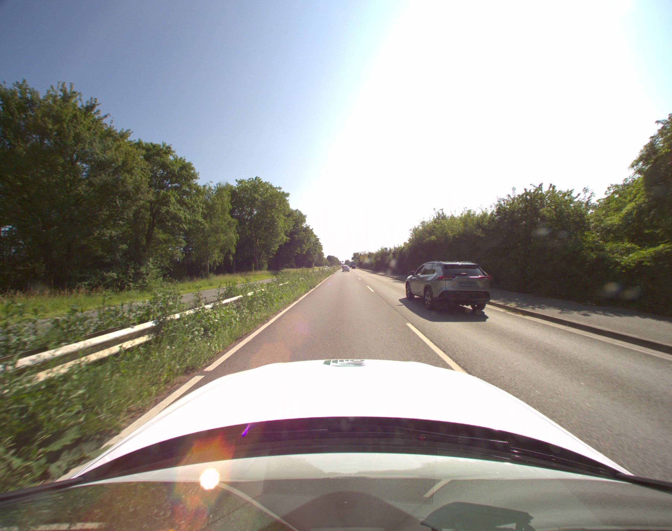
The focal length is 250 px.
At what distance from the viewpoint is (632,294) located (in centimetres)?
765

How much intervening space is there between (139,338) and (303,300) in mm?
7248

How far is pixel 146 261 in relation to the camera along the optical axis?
1963cm

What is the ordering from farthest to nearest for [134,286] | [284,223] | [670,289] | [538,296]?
[284,223], [134,286], [538,296], [670,289]

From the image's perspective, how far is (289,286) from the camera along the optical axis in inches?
465

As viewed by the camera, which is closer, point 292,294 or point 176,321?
point 176,321

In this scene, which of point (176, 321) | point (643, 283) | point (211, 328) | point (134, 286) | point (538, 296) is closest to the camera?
point (176, 321)

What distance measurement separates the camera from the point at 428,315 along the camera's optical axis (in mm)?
7539

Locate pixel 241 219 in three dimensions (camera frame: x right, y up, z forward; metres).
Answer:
(-16.14, 7.18, 40.91)

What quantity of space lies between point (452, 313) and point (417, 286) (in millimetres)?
2094

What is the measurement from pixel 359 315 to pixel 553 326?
487 centimetres

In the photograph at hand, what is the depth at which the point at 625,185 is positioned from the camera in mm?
11265

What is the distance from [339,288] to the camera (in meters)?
16.4

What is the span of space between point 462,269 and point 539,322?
2.30m

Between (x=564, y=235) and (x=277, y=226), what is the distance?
124 feet

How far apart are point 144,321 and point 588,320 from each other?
32.0 feet

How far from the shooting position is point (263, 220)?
43510mm

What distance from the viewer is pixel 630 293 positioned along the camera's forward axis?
24.7ft

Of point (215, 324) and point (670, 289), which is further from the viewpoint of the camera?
point (670, 289)

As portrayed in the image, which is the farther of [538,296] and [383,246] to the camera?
[383,246]

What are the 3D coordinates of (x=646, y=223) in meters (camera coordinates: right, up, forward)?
(10.04, 1.30, 8.25)

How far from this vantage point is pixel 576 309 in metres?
7.75

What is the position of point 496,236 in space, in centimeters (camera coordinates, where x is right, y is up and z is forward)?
(913, 162, 1470)
